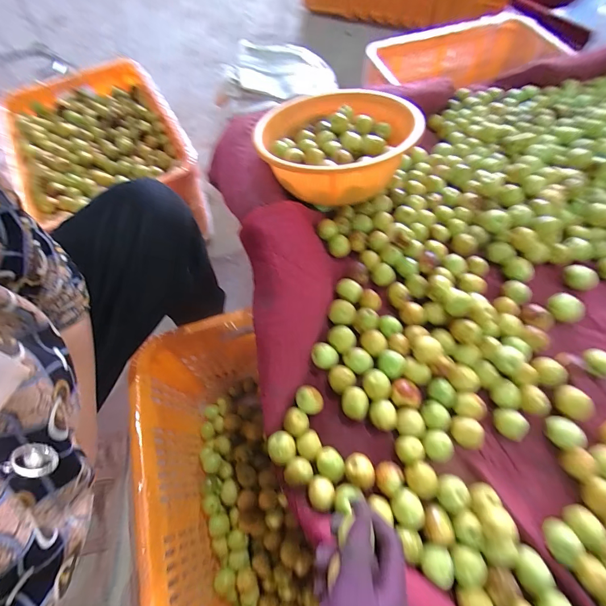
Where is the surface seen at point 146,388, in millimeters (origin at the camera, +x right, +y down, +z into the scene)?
(-255, 139, 541)

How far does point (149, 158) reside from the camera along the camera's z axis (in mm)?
818

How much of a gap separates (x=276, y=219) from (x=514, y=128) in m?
0.54

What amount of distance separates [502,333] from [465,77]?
1.01 metres

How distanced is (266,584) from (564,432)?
51.2 centimetres

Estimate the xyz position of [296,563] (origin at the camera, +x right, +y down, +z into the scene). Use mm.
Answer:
(-11, 441, 562)

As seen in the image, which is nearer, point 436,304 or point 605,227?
point 436,304

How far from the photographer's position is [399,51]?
97.2 centimetres

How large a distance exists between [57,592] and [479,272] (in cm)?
57.4

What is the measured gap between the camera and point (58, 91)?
3.049 ft

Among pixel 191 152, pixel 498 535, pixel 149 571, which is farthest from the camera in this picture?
pixel 191 152

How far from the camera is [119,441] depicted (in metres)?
0.71

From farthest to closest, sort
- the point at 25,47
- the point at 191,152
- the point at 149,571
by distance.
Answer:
the point at 25,47 → the point at 191,152 → the point at 149,571

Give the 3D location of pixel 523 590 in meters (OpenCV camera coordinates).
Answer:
(0.232, 0.302, 0.349)

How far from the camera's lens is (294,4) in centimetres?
168.0

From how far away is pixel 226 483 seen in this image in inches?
23.97

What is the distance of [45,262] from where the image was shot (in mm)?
295

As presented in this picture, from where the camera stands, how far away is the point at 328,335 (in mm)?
466

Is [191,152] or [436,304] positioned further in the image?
[191,152]

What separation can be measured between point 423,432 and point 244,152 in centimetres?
53.7

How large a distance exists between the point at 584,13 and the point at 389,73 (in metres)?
0.58

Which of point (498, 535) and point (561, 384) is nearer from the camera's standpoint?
point (498, 535)

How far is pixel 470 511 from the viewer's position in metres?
0.36
